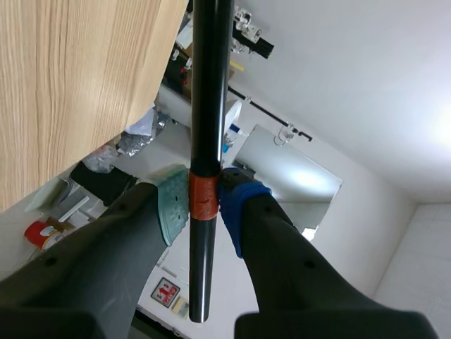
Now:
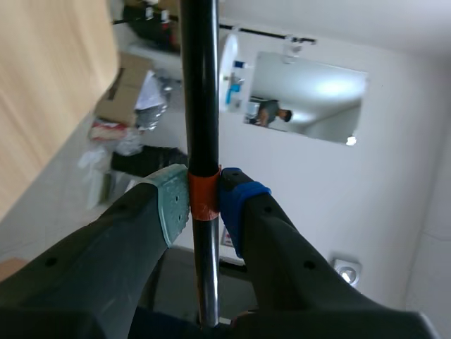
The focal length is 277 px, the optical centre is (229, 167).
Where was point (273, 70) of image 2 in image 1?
[262, 145]
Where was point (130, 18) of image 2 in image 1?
hidden
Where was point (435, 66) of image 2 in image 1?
[397, 195]
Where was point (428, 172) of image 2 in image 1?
[369, 289]
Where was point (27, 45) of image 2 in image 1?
[95, 67]
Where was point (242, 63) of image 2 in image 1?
[237, 129]
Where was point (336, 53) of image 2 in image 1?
[321, 152]
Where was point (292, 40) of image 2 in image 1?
[292, 130]
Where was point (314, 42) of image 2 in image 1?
[311, 139]
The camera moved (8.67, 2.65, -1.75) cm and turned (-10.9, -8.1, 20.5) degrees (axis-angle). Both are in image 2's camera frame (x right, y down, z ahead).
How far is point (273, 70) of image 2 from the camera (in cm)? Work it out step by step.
Match in image 1: (262, 145)
Lens distortion: small
With the camera's turn undone = (262, 145) rotated by (10.9, 8.1, -20.5) degrees = (284, 72)
Parallax in x = 284 - 273 = 11 px
Pixels from centre = 284 - 229 = 55 px
Depth = (focal length * move right - pixels from centre * move ahead) / parallax = (277 * 8.67 - 55 * (-1.75)) / 11 = (2401.59 - (-96.25)) / 11 = 2497.84 / 11 = 227.1 cm
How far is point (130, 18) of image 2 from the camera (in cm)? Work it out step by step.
Match in image 1: hidden, so can't triangulate
Depth by eye ~ 176.0 cm
